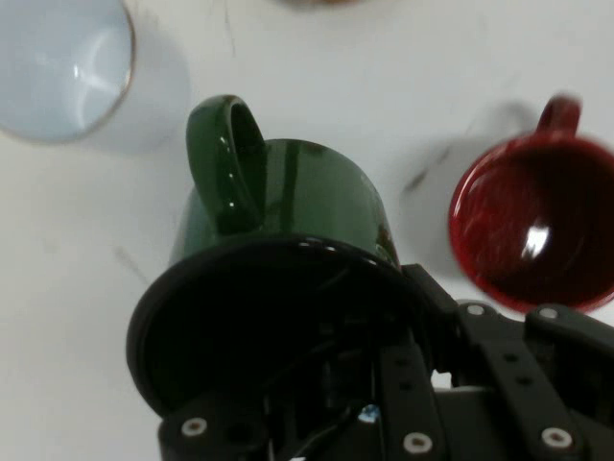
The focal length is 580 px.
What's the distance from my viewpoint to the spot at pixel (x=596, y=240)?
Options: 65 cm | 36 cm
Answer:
36 cm
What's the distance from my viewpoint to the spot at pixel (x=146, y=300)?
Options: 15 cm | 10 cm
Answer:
15 cm
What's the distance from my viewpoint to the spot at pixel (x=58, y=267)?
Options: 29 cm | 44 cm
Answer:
44 cm
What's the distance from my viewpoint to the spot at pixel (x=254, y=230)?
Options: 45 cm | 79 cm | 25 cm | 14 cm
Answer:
14 cm
